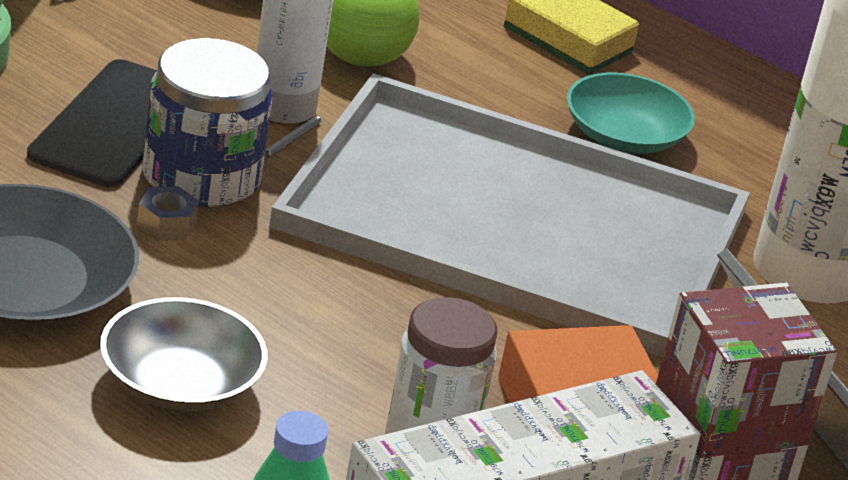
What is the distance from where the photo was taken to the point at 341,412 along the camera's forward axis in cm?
170.2

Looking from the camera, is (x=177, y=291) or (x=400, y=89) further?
(x=400, y=89)

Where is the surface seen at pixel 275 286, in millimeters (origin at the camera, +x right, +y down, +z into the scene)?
(-106, 33, 1805)

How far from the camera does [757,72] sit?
7.074 ft

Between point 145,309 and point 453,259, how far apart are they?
0.256 metres

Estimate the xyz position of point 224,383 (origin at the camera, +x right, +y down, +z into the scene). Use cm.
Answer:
(-13.4, 9.6, 170.1)

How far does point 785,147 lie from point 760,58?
32.6cm

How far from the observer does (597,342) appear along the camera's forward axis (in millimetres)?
1739

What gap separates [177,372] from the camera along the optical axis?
1.703m

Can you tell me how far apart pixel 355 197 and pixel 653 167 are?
0.793 feet

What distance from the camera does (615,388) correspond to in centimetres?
150.6

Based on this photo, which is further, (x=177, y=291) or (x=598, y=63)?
(x=598, y=63)

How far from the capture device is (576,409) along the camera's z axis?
4.870 feet

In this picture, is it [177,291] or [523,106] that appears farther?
[523,106]

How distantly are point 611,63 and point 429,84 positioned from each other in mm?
169

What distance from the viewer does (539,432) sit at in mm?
1462

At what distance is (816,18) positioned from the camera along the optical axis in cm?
212.6
